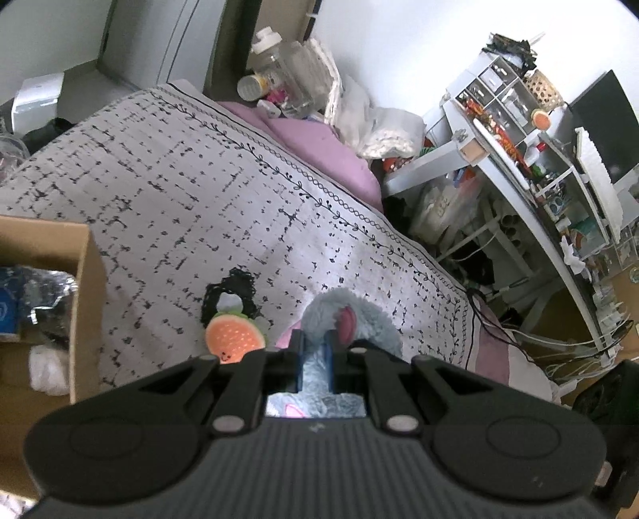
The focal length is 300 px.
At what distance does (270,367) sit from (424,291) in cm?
44.5

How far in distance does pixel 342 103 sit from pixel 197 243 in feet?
1.552

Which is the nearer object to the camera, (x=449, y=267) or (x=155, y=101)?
(x=155, y=101)

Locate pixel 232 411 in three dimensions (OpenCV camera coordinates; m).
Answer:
(-0.020, 0.035, 0.063)

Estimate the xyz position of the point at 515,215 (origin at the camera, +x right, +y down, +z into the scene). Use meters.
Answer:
(0.620, -0.155, 0.758)

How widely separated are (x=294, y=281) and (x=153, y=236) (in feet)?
0.593

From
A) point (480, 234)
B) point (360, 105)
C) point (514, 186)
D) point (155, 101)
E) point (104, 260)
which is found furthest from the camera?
point (480, 234)

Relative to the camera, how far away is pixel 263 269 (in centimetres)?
35.7

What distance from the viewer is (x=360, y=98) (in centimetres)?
64.5

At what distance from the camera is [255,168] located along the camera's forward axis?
0.418m

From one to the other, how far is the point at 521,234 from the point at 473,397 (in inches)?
38.54

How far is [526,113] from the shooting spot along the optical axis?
0.556m

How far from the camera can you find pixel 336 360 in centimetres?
10.4

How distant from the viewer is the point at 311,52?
498 mm

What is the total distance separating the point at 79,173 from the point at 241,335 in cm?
28.7

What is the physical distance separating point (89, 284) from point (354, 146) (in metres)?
0.590

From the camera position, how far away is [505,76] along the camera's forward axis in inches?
20.17

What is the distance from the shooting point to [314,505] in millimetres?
38

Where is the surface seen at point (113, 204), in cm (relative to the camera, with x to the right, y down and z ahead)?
(-23.7, -7.3, 28.5)

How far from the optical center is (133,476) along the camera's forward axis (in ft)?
0.123

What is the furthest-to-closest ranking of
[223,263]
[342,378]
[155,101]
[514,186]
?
1. [514,186]
2. [155,101]
3. [223,263]
4. [342,378]

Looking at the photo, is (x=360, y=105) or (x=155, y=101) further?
(x=360, y=105)

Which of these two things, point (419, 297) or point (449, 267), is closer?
point (419, 297)
